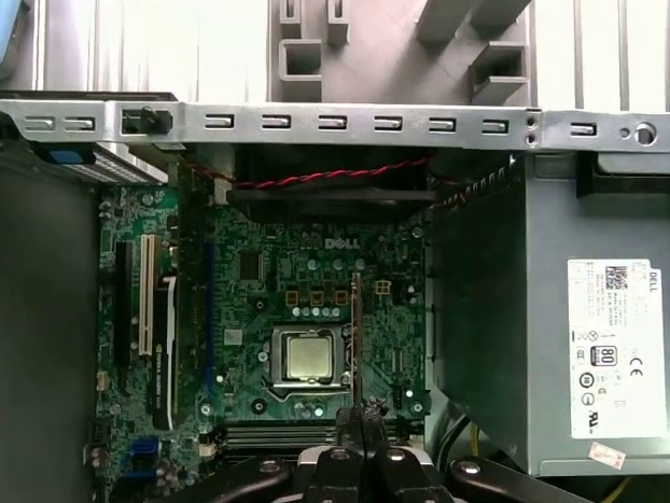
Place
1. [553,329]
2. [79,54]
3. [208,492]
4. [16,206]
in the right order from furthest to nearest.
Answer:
[79,54] → [16,206] → [553,329] → [208,492]

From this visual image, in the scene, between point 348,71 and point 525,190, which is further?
point 348,71

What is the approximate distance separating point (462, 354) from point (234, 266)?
17.2 cm

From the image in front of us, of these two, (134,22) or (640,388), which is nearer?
(640,388)

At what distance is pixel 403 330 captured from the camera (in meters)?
0.32

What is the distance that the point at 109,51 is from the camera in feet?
1.10

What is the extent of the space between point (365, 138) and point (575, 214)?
0.10 meters

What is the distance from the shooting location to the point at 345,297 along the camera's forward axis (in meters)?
0.32

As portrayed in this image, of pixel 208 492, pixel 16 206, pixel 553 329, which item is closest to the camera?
pixel 208 492

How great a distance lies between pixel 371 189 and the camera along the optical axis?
182 mm

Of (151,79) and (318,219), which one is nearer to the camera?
(318,219)

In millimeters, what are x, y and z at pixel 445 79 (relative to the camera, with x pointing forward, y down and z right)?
(343, -138, 88)

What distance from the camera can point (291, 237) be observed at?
323mm

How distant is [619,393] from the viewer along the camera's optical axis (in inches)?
7.25

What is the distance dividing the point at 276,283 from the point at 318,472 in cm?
22.2

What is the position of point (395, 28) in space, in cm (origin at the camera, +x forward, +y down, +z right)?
(34.3, -17.9, 4.9)

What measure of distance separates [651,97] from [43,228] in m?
0.47

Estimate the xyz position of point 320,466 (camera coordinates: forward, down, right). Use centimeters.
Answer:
(10.5, 5.4, -0.4)

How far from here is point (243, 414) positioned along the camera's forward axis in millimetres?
314

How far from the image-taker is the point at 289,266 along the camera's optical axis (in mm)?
321

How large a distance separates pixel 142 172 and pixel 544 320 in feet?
0.83

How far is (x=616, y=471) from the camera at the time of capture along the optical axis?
18.3 centimetres

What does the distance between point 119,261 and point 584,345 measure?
0.972 feet
